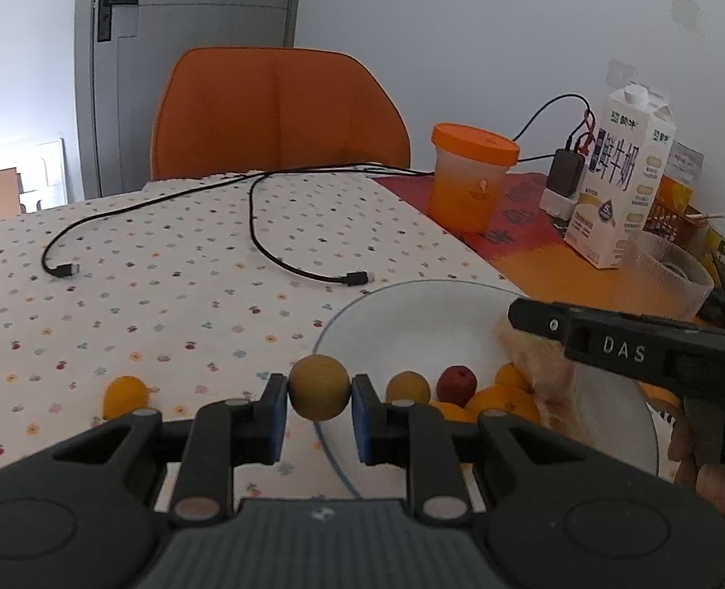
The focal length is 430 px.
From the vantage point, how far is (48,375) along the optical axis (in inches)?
8.01

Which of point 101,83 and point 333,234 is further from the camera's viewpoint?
point 101,83

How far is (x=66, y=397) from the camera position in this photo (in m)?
0.196

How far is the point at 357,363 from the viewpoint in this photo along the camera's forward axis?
23.2cm

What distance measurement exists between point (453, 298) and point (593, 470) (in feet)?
0.741

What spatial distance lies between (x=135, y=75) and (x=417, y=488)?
167.1 cm

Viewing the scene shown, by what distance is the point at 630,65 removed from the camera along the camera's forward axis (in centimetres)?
59.3

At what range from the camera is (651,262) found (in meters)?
0.259

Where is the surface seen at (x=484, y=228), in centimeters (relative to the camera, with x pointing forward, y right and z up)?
(48.0, 14.4, 7.6)

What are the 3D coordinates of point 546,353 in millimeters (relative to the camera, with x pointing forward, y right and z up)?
(225, 106, -34)

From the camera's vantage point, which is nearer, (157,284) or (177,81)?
(157,284)

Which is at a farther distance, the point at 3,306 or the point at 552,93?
the point at 552,93

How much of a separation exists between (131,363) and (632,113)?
20.75 inches

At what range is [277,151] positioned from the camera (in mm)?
720

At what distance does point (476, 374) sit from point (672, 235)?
0.509 meters

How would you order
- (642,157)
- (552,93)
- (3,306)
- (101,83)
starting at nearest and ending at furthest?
(3,306) → (642,157) → (552,93) → (101,83)

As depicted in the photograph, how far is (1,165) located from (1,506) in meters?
1.712

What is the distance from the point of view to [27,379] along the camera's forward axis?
19.6 centimetres

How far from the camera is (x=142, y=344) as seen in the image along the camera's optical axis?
24.5cm

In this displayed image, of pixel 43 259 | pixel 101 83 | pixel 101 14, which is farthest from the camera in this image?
pixel 101 83

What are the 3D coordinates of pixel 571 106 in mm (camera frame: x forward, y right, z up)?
(737, 442, 382)

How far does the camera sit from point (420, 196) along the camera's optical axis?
53.6cm

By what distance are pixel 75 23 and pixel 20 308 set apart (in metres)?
1.417
